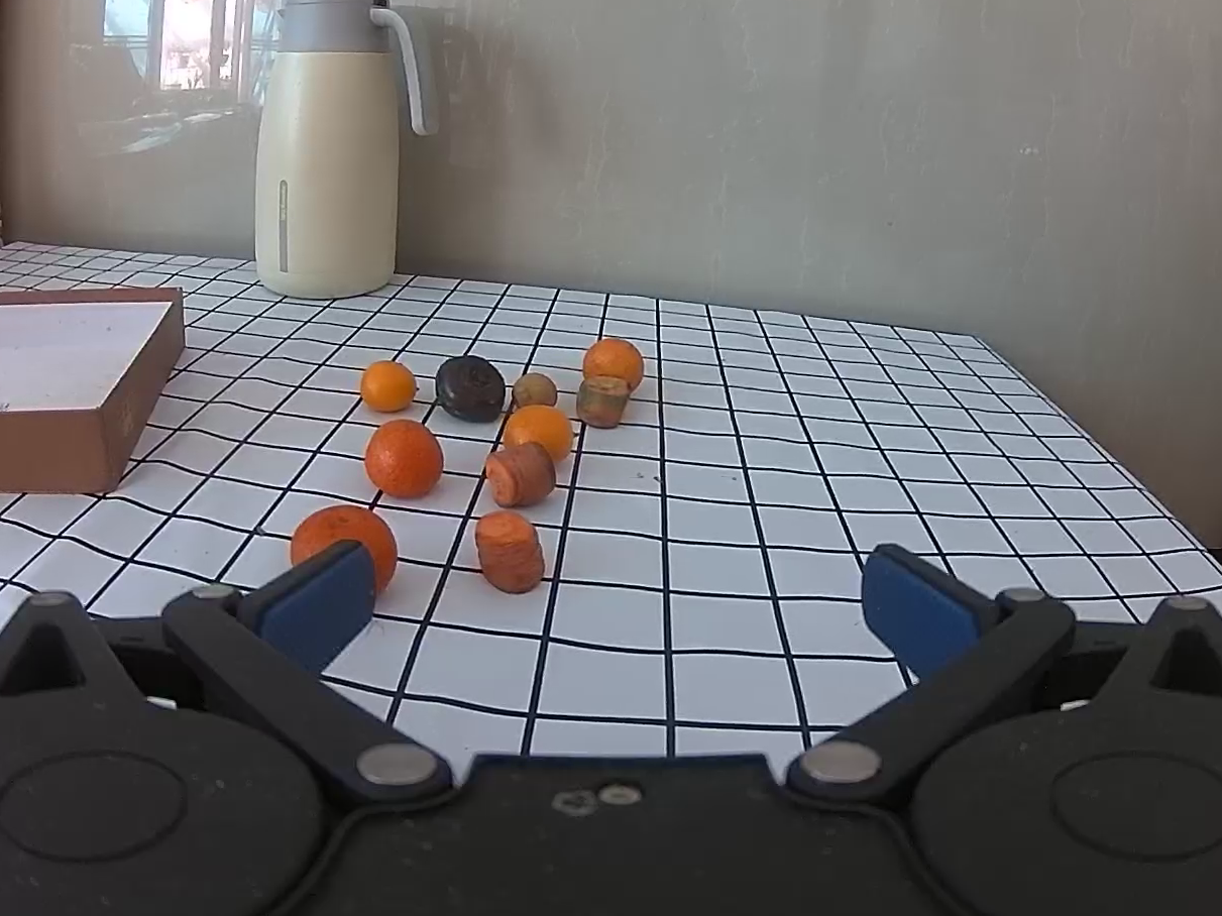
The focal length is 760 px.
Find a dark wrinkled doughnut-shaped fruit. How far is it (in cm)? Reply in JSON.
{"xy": [468, 384], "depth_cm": 43.8}
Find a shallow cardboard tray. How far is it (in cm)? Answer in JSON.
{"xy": [42, 389], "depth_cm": 39.4}
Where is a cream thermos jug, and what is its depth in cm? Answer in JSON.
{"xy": [328, 130], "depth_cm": 57.6}
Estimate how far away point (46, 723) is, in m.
0.05
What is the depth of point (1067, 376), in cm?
76.3
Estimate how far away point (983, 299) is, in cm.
73.9
